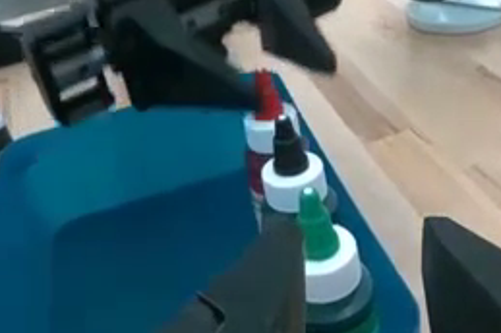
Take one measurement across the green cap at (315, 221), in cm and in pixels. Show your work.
Actual span: about 2.6 cm
Opposite edges: (307, 188), (324, 258)
Span in pixels = sqrt((324 - 307)^2 + (258 - 188)^2) = 72 px
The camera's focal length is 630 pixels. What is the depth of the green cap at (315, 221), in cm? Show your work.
Depth = focal length * actual span / span in pixels = 630 * 2.6 / 72 = 22.8 cm
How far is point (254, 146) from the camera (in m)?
0.310
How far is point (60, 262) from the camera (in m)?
0.403
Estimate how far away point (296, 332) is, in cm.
8.5
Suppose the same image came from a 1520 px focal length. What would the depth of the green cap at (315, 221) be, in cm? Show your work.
Depth = focal length * actual span / span in pixels = 1520 * 2.6 / 72 = 54.9 cm
